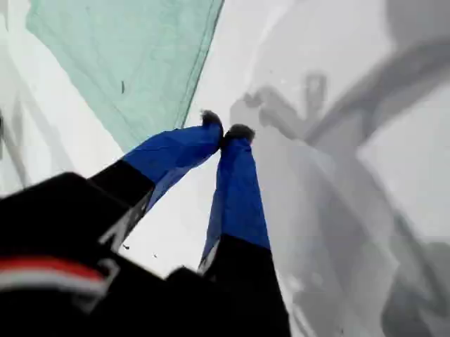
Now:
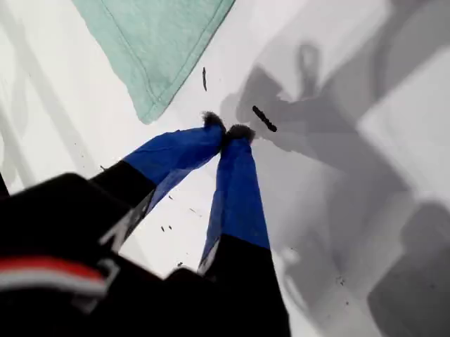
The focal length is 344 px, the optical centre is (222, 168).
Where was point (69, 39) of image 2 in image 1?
[93, 141]
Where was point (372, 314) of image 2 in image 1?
out of view
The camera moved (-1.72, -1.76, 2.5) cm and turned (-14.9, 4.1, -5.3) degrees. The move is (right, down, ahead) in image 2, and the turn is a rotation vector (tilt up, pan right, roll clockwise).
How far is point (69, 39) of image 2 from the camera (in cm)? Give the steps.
Match in image 1: (93, 141)
Lens distortion: small
Corrected for the turn = (93, 141) rotated by (14.9, -4.1, 5.3) degrees = (63, 30)
Shift in y = 30 - 39 = -9 px, too small to triangulate
Estimated depth ≈ 27.2 cm
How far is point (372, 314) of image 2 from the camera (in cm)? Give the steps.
Match in image 1: out of view, so can't triangulate
Estimated depth ≈ 16.0 cm
